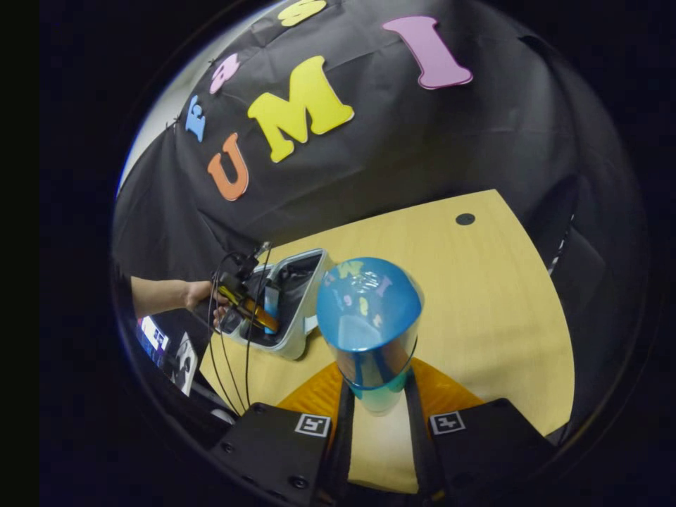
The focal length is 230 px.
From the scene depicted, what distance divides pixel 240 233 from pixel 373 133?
0.68 meters

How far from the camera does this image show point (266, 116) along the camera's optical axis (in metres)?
0.63

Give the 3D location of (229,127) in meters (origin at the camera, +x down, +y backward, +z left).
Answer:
(-0.524, -0.652, 0.415)

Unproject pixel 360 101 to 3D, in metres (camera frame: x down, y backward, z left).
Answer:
(-0.514, -0.547, -0.041)

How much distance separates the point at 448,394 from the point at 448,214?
0.62 metres

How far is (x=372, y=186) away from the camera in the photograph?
0.73 m

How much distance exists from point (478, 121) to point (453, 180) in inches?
9.67

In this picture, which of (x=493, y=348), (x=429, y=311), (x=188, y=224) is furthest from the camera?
(x=188, y=224)

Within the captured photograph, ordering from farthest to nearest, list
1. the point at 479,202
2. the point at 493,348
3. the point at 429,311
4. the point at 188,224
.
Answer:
1. the point at 188,224
2. the point at 479,202
3. the point at 429,311
4. the point at 493,348

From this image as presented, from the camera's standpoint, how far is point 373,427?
0.859 feet

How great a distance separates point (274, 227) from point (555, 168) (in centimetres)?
108.9

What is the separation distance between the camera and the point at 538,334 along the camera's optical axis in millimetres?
238

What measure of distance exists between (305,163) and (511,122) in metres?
0.68

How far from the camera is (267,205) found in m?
0.85

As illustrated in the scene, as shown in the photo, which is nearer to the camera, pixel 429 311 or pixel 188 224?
pixel 429 311

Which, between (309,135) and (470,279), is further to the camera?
(309,135)

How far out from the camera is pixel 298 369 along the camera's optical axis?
42.9cm

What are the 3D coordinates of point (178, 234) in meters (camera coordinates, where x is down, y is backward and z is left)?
(-0.111, -0.831, 0.705)

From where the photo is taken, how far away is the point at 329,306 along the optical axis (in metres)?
0.07

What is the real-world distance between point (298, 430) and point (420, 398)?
5.9 centimetres

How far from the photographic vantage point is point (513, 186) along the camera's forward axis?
58.3 centimetres

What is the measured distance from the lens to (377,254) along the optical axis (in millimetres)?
609

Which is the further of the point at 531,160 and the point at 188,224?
the point at 188,224
